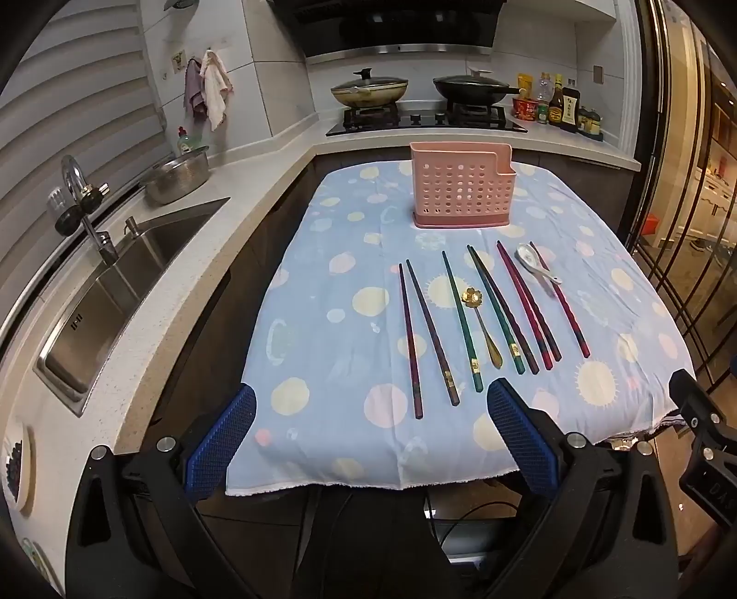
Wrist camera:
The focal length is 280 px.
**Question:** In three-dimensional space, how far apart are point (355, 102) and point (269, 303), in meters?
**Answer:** 0.927 meters.

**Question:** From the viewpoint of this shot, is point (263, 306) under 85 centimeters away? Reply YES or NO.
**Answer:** YES.

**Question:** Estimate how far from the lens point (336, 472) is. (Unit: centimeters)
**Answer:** 25.3 centimeters.

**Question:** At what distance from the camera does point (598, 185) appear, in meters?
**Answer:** 0.786 meters.

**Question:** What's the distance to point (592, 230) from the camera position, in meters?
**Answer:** 0.449 meters.

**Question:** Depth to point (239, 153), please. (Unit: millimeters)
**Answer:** 867 millimeters.

